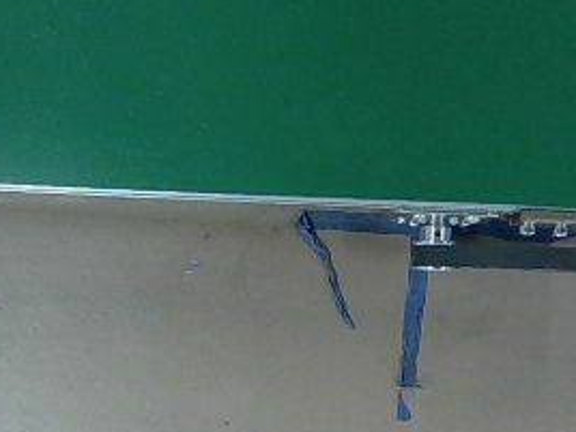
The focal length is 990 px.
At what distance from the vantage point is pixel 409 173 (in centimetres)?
45.5

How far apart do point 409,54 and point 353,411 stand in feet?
0.61

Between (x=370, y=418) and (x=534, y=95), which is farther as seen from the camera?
(x=370, y=418)

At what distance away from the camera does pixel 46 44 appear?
0.46 m

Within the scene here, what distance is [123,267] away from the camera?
52.2 cm

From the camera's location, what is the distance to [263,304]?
1.708 feet

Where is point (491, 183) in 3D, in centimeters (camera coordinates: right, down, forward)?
(9.1, -1.4, 45.4)

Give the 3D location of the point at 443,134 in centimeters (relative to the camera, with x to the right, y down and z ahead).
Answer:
(7.0, -3.7, 45.7)

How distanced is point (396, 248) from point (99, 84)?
6.86 inches

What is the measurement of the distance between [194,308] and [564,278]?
7.63 inches

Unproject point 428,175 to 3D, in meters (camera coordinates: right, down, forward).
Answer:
(0.064, -0.018, 0.455)

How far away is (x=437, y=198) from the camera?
0.45 m

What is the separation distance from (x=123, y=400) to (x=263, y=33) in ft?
0.67

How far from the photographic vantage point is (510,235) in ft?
1.59

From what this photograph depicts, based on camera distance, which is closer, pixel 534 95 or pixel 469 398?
pixel 534 95

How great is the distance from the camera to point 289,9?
18.25 inches

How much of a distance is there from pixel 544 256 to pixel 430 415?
110 mm

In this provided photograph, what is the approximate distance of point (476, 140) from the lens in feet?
1.50

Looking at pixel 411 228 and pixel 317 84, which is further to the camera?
pixel 411 228

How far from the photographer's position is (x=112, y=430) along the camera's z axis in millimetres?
515
